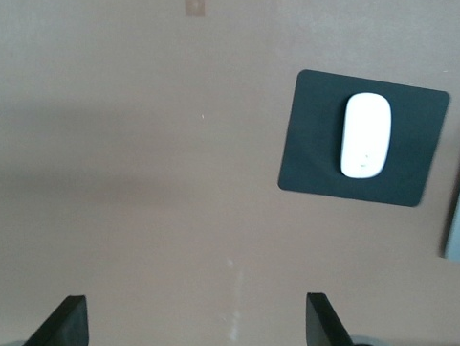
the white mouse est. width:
6.1cm
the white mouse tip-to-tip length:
11.1cm
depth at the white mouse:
47.3cm
